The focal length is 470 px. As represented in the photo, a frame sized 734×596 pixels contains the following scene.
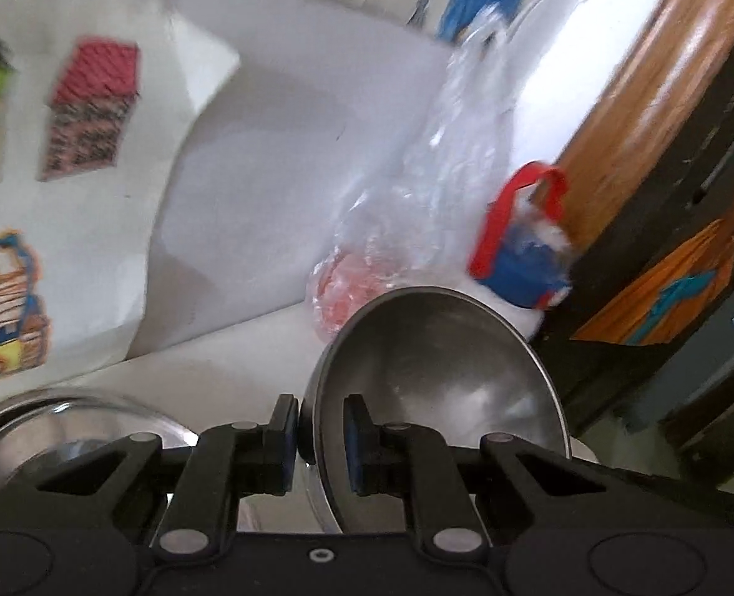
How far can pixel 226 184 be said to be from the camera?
0.795 ft

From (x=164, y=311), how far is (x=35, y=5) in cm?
20.8

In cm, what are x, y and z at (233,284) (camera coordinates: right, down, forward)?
(-9.3, -0.9, 31.7)

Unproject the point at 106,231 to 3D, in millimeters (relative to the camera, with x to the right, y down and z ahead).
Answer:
(-125, -32, 200)

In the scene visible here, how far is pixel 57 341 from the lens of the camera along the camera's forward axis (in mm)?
212

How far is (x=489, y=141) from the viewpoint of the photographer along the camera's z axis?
27.8cm

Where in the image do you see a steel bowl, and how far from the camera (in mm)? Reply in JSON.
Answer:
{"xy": [440, 396], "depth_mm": 200}

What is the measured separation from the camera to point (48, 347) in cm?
20.9

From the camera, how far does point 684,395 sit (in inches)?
65.07

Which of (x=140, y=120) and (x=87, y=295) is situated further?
(x=87, y=295)

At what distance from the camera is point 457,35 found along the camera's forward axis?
0.905 feet

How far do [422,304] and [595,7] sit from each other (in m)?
0.378

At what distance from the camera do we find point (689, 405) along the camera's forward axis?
6.308ft

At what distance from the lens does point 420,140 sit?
277mm

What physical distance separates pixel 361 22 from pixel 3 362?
10.29 inches

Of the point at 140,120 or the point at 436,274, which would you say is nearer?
the point at 140,120

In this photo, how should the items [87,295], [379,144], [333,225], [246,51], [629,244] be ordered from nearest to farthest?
[246,51], [87,295], [379,144], [333,225], [629,244]

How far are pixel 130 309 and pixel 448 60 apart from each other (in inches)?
10.34
